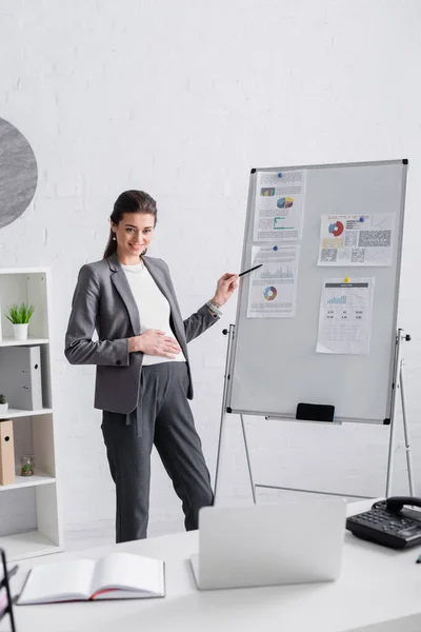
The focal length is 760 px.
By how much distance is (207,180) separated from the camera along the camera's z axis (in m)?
3.65

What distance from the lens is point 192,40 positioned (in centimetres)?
358

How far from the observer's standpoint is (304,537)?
4.60ft

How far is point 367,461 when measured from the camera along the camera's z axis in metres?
3.94

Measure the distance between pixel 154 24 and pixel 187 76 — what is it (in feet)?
0.91

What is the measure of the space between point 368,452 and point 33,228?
2.03 meters

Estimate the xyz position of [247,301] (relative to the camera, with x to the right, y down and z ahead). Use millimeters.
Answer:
(144, -55, 2926)

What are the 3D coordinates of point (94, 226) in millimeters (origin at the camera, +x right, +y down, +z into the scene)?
(-537, -411, 3492)

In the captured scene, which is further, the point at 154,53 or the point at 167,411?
the point at 154,53

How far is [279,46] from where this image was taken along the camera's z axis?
12.1 feet

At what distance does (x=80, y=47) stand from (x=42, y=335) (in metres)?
1.31

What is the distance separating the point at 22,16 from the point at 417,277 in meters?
2.28

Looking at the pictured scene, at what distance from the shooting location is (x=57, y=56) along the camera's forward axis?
3.38 meters

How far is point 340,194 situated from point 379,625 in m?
1.84

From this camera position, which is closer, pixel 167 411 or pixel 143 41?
pixel 167 411

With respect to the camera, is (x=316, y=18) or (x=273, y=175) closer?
(x=273, y=175)

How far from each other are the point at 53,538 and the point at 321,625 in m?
2.31

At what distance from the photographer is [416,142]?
3.87 m

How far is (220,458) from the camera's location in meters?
2.91

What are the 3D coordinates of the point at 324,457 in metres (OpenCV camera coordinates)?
(0.59, 0.73, 3.90)

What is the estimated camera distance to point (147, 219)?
272 cm
